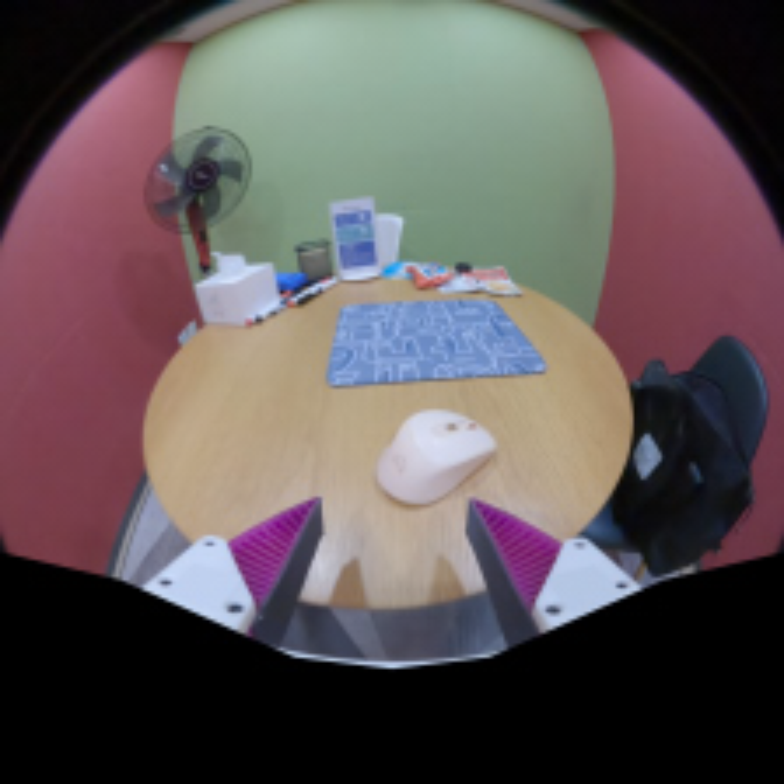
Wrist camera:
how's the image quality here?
it's evenly lit but a bit soft and low-res, with fisheye distortion and black edges.
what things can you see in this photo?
there's a pale computer mouse, a blue patterned mat, a white tissue box, a fan, some markers, a sign, packets and a chair with a black bag or jacket on it.
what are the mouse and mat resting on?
a round light wood table
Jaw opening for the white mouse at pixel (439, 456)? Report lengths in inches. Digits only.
3.8
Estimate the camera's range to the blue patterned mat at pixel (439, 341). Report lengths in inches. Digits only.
17.7
